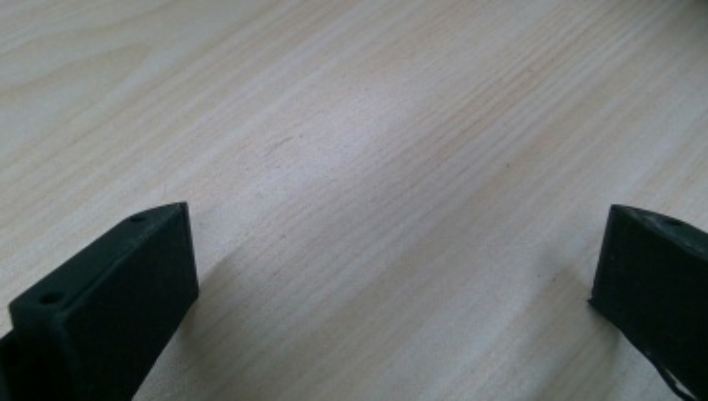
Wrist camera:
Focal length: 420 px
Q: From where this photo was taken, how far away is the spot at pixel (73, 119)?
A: The depth is 122 millimeters.
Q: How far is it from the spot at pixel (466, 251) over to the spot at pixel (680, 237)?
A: About 44 millimeters, straight-line.
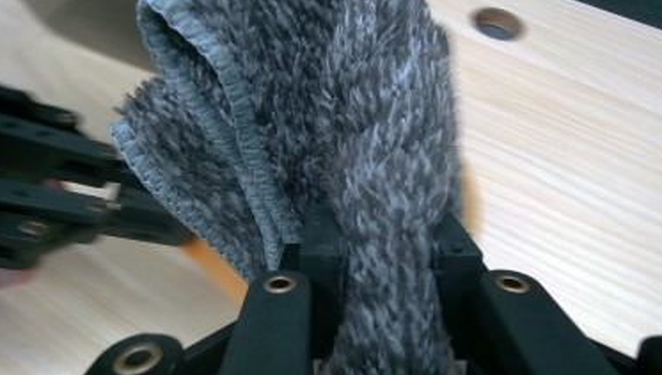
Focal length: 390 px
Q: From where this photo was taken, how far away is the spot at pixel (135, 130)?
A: The depth is 102 millimeters.
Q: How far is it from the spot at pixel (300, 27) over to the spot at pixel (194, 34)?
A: About 25 millimeters, straight-line.
